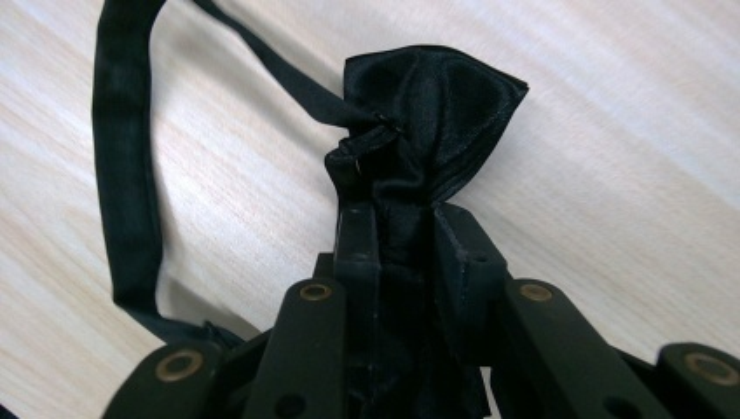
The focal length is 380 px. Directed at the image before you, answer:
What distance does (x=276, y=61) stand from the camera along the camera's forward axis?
4.87 inches

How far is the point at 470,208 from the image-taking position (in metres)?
0.12

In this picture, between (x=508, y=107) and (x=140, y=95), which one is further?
(x=140, y=95)

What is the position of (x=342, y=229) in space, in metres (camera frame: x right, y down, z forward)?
(-0.006, 0.005, 0.087)

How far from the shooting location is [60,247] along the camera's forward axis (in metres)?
0.13

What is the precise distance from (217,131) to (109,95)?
0.04m

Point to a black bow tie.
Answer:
(428, 105)

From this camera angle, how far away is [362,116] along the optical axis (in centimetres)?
9.7

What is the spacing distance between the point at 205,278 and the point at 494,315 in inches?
3.82

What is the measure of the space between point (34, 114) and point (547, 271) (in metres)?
0.18

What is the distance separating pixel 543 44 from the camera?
0.12 m

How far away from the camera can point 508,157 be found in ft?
0.40

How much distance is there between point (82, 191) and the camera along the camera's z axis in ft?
0.42

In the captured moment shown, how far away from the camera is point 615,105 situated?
0.12 metres

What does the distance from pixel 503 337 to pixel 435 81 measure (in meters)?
0.06

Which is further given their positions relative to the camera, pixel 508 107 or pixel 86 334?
pixel 86 334

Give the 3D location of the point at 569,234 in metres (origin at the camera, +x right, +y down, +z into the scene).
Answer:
(0.065, 0.008, 0.122)
